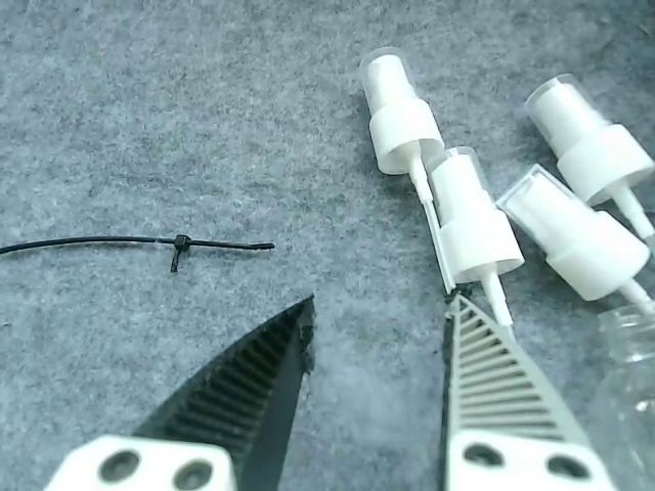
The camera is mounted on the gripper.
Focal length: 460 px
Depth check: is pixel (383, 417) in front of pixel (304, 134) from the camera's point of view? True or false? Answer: True
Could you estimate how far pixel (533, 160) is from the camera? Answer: 16.4 cm
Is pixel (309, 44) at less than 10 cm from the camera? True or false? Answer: False
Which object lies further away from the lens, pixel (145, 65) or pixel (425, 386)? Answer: Pixel (145, 65)
